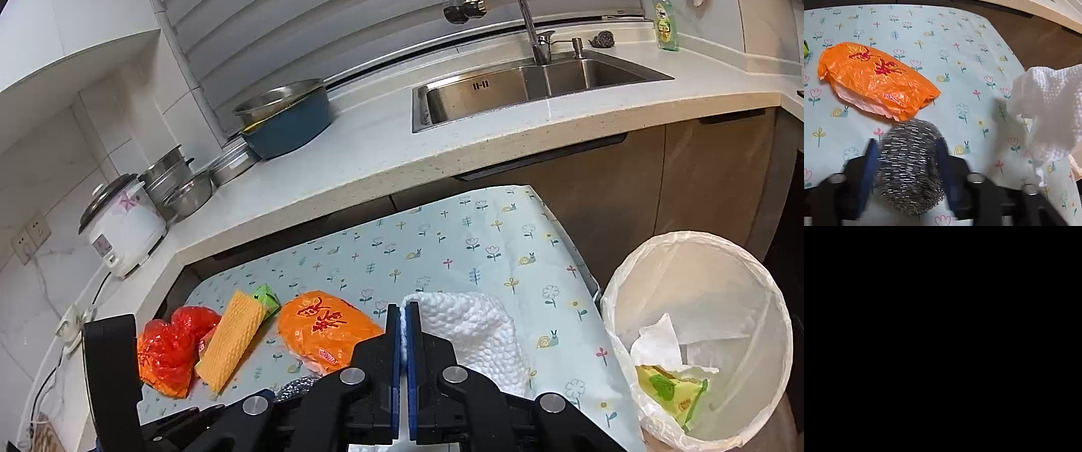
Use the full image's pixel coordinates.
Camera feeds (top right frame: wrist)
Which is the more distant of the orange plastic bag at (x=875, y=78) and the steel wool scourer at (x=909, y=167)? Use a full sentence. Of the orange plastic bag at (x=875, y=78) and the steel wool scourer at (x=909, y=167), the more distant from the viewpoint is the orange plastic bag.
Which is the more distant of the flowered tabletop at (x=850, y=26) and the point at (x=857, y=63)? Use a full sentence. Of the flowered tabletop at (x=850, y=26) and the point at (x=857, y=63), the more distant from the viewpoint is the flowered tabletop at (x=850, y=26).
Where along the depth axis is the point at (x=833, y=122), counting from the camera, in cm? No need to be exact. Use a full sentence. Along the camera's viewing axis, the point at (x=833, y=122) is 17 cm out.
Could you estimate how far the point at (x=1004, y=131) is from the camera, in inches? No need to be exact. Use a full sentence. The point at (x=1004, y=131) sits 9 in from the camera.
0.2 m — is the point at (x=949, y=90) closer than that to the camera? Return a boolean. false
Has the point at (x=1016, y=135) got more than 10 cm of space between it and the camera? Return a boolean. true
